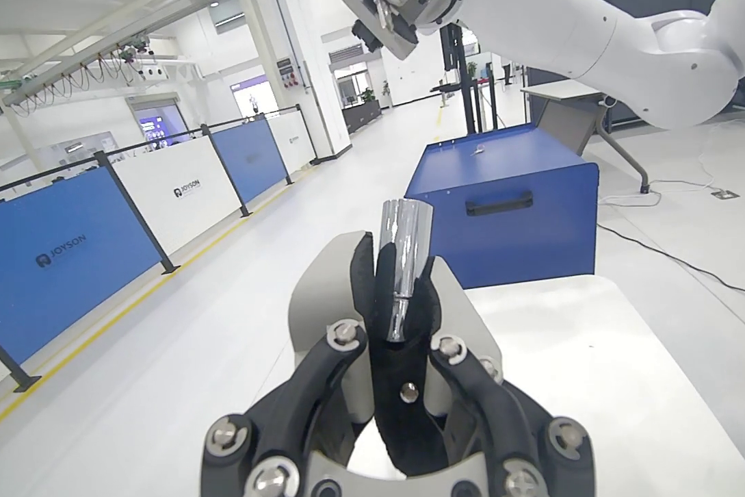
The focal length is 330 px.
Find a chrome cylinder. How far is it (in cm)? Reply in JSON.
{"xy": [406, 255], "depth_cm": 11.7}
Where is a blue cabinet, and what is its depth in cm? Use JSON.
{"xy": [507, 200], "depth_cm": 69.3}
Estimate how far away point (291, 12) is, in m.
5.028
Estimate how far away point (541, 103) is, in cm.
314.4
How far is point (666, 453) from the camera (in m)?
0.358
